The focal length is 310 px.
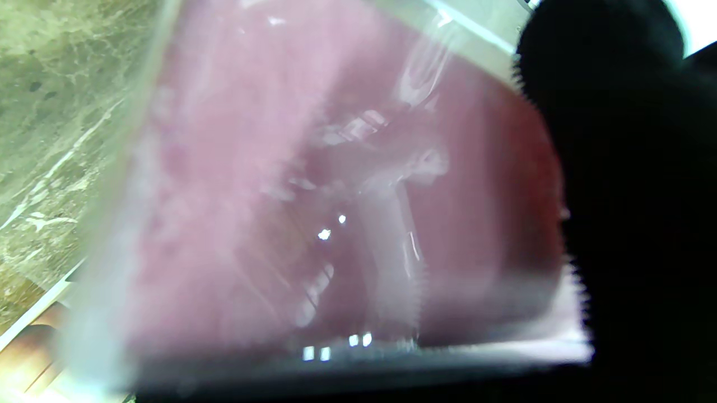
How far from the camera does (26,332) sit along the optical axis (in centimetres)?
39.7

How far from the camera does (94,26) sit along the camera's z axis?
0.512 ft

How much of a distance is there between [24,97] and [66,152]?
66mm

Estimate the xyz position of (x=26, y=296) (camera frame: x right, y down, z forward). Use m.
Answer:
(-0.337, 0.101, 0.313)

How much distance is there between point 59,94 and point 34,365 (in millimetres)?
439

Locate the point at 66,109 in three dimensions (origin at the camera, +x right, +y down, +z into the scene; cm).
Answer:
(-16.8, -5.4, 18.0)

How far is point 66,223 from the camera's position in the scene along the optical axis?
0.899ft

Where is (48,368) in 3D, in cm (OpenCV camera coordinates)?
(-40.0, 22.5, 40.0)

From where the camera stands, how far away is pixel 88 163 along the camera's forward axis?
0.24 metres

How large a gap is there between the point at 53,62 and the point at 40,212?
14.0 centimetres

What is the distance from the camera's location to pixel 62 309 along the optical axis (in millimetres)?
419

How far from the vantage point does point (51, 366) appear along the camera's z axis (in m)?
0.40

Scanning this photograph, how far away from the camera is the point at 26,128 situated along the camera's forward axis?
16.5 cm

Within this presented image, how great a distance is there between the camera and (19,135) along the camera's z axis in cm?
16.5

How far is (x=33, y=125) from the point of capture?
168 mm

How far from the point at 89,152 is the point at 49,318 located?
0.34 metres
